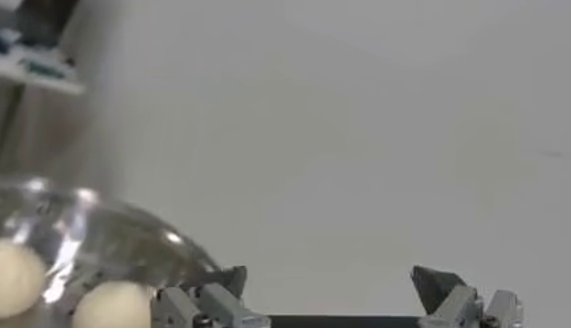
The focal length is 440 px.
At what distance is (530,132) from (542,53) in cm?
8.0

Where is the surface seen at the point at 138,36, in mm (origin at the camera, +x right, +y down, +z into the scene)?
(-338, -295, 1027)

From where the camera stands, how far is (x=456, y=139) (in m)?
0.46

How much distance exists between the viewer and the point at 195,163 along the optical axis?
0.79 meters

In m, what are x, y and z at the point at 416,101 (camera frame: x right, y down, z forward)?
(0.153, -0.073, 0.498)

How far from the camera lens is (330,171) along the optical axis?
569 millimetres

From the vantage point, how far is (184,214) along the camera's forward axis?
2.568 feet

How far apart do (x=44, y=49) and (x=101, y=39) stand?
19.7 centimetres

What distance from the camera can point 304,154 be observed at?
1.986 feet

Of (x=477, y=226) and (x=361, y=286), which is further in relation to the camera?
(x=361, y=286)

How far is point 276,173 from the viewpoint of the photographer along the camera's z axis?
638 mm

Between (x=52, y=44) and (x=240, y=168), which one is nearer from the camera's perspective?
(x=240, y=168)

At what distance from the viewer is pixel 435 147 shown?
47.3cm

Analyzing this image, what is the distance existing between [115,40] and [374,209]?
0.88 meters

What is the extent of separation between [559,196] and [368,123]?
23.0 cm

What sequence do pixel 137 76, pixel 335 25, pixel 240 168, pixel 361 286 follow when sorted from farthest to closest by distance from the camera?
pixel 137 76
pixel 240 168
pixel 335 25
pixel 361 286

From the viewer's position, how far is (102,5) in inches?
46.42

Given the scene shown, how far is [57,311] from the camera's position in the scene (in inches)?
15.55

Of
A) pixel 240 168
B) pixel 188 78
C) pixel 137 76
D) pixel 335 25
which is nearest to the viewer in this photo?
pixel 335 25

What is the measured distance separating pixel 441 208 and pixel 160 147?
59.4cm

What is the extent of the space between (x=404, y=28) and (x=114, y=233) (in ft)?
1.35

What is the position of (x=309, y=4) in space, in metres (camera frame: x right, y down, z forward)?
(0.037, -0.238, 0.650)

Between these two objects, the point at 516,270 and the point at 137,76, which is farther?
the point at 137,76
